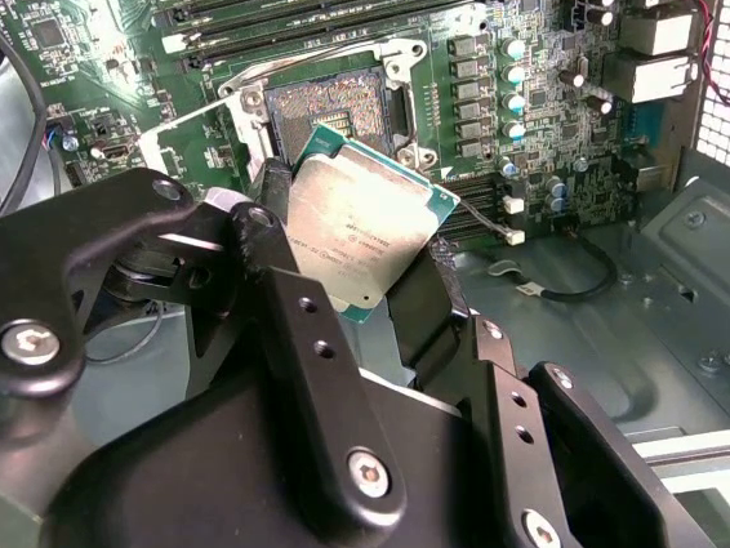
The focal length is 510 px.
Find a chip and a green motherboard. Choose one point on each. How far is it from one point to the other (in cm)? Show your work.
Chip: pixel (49, 36), depth ≈ 23.7 cm
Green motherboard: pixel (134, 36), depth ≈ 23.9 cm
Difference in the image plane ≈ 4.0 cm
Depth difference = 23.9 - 23.7 = 0.2 cm
Distance = sqrt(difference in the image plane^2 + depth difference^2) = sqrt(4.0^2 + 0.2^2) = 4.0 cm
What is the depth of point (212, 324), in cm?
11.3
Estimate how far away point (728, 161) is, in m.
0.216
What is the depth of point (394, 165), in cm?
13.9
